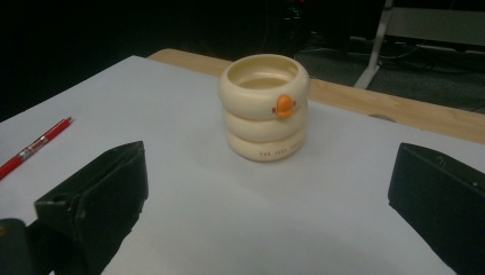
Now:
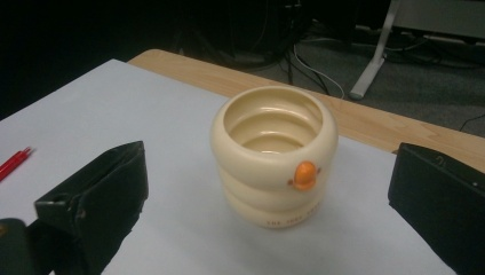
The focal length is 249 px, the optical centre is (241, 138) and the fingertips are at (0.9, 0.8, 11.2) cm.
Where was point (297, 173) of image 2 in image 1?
[278, 103]
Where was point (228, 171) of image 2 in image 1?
[230, 110]
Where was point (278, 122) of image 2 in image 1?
[268, 84]
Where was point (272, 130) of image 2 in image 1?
[263, 86]
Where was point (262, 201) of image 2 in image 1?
[255, 131]
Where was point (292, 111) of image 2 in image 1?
[278, 74]
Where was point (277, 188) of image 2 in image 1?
[264, 116]
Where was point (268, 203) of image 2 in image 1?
[259, 133]
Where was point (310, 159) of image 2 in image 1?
[287, 93]
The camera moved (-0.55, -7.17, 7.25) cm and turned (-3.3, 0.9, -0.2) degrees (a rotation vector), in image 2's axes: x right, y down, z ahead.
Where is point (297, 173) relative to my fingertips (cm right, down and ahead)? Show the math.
Same point in image 1: (278, 103)
Lens distortion: small
Without the rotation = (278, 103) rotated by (3.3, -0.9, 0.2) degrees = (275, 88)
Parallax in y = 88 - 173 = -85 px
Pixels from centre = 88 - 138 = -50 px
Depth = (focal length * move down - pixels from centre * move ahead) / parallax = (249 * (-7.17) - (-50) * 7.25) / (-85) = (-1785.33 - (-362.5)) / (-85) = -1422.83 / (-85) = 16.7 cm
Right of the camera = (x - centre x) * depth / focal length = (297 - 241) * 16.7 / 249 = 3.8 cm
Down from the camera = (y - centre y) * depth / focal length = (173 - 138) * 16.7 / 249 = 2.3 cm
Offset = (right, down, depth) - fingertips = (3.8, 2.3, 16.7) - (0.9, 0.8, 11.2) = (2.9, 1.5, 5.5) cm
Between the fingers? no
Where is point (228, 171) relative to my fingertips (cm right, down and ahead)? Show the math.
Same point in image 1: (230, 110)
Lens distortion: small
Without the rotation = (230, 110) rotated by (3.3, -0.9, 0.2) degrees = (226, 95)
Parallax in y = 95 - 171 = -76 px
Pixels from centre = 95 - 138 = -43 px
Depth = (focal length * move down - pixels from centre * move ahead) / parallax = (249 * (-7.17) - (-43) * 7.25) / (-76) = (-1785.33 - (-311.75)) / (-76) = -1473.58 / (-76) = 19.4 cm
Right of the camera = (x - centre x) * depth / focal length = (228 - 241) * 19.4 / 249 = -1.0 cm
Down from the camera = (y - centre y) * depth / focal length = (171 - 138) * 19.4 / 249 = 2.6 cm
Offset = (right, down, depth) - fingertips = (-1.0, 2.6, 19.4) - (0.9, 0.8, 11.2) = (-1.9, 1.8, 8.2) cm
Between the fingers? no
